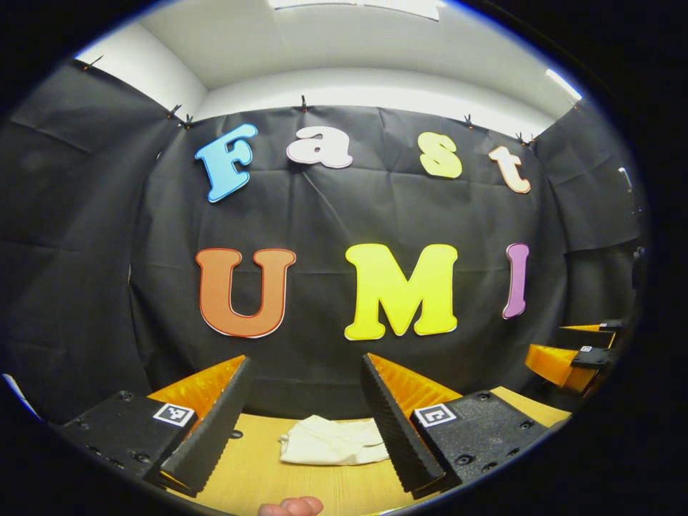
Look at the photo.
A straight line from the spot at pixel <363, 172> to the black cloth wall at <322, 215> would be 224 millimetres long.
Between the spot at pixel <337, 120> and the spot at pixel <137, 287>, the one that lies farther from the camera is the spot at pixel <337, 120>.
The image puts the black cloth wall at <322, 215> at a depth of 650 millimetres.
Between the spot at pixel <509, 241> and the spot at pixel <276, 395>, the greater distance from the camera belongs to the spot at pixel <509, 241>.
